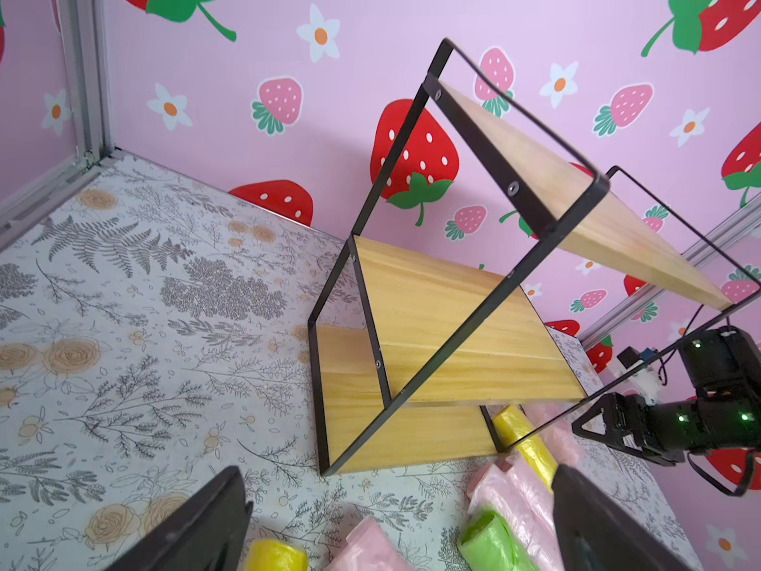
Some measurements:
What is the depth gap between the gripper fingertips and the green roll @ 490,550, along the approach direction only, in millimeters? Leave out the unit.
135
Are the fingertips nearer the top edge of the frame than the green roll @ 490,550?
yes
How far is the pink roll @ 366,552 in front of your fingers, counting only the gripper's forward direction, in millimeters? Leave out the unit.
99
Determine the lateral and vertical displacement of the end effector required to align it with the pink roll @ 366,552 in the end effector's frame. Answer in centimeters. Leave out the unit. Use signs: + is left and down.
3, 24
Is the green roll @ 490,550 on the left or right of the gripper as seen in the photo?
right
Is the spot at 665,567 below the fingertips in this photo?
yes
